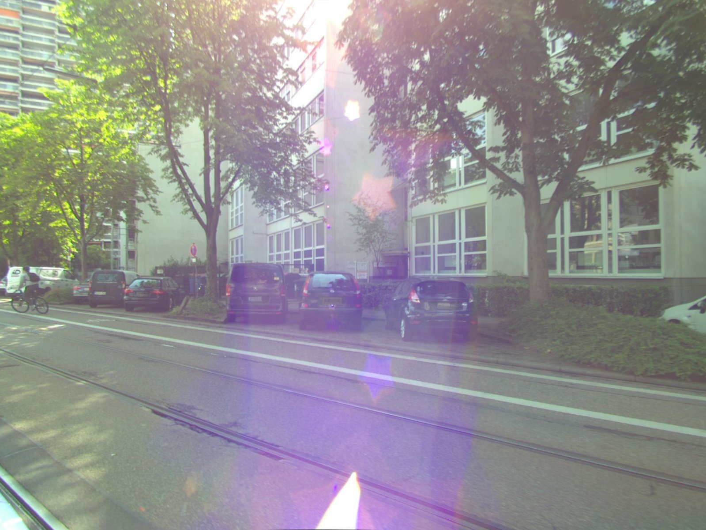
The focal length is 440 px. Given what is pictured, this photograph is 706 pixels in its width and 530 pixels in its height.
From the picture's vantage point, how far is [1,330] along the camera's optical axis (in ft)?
37.0

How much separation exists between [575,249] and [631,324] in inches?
375

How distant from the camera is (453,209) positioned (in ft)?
65.2

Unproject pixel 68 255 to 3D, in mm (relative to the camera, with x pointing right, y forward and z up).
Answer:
(-24982, 37184, 758)

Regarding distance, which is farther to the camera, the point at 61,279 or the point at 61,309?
the point at 61,279

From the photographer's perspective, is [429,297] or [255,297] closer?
[429,297]

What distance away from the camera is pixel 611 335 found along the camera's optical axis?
781cm

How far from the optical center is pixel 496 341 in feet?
33.6

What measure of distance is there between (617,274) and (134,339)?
14.8 metres

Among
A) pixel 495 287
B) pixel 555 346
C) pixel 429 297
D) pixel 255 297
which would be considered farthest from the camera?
pixel 495 287

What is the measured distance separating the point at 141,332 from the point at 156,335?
894mm

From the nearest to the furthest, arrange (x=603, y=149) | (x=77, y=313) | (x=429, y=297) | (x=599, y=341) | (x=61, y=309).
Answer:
(x=599, y=341), (x=429, y=297), (x=603, y=149), (x=77, y=313), (x=61, y=309)

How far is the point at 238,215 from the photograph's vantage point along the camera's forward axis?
33.3 meters

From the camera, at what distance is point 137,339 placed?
33.0 ft

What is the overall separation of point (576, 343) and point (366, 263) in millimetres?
15648

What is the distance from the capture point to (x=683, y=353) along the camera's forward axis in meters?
6.87

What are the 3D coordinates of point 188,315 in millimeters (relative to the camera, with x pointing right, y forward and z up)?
(-5571, 14590, -1643)

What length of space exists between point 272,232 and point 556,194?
22.9m

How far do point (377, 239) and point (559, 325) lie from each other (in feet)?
50.7

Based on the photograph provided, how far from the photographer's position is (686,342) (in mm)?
7019

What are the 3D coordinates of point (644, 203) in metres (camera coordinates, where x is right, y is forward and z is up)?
(13.02, 20.57, 2.68)

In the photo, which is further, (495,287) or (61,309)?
(61,309)

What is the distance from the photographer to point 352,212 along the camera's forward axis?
23.2 meters
